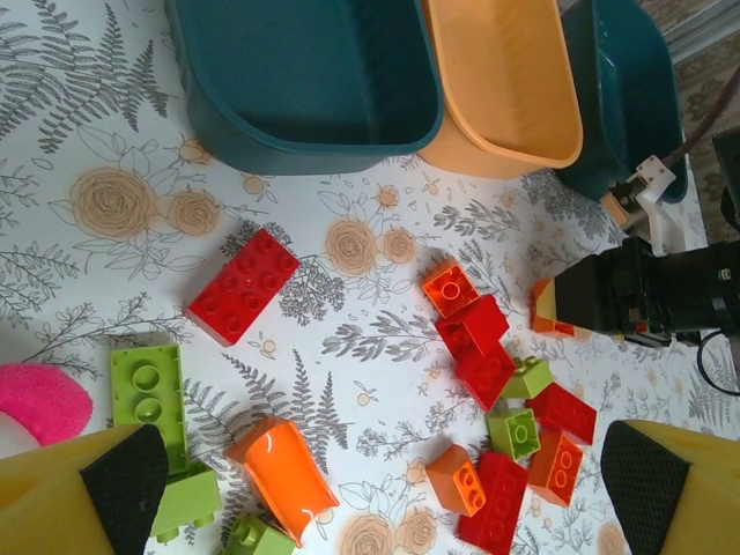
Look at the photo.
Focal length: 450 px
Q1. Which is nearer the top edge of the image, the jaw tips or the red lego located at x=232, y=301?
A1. The red lego located at x=232, y=301 is closer to the top edge than the jaw tips.

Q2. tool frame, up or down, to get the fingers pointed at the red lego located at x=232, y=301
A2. In the tool frame, pointing straight at the red lego located at x=232, y=301 requires the gripper to move down.

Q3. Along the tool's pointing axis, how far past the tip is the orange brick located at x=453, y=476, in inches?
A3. Approximately 5.4 inches.

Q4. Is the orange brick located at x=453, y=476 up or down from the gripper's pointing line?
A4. To aim directly at the orange brick located at x=453, y=476, the end effector must shift, in its own frame, down.

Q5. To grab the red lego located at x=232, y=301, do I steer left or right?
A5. I'm going with left.

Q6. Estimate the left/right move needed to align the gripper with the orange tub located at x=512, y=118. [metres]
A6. Best guess: 0.133 metres to the right.

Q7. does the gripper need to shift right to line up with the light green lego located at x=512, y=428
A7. Yes.

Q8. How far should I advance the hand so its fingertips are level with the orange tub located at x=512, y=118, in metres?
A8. I'd say 0.394 metres.

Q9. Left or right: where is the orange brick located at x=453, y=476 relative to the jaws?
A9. Right!

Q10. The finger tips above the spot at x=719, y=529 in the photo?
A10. Yes.

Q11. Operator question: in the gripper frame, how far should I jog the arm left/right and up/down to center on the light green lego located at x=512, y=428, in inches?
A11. Go 4.1 inches to the right and 7.1 inches down.

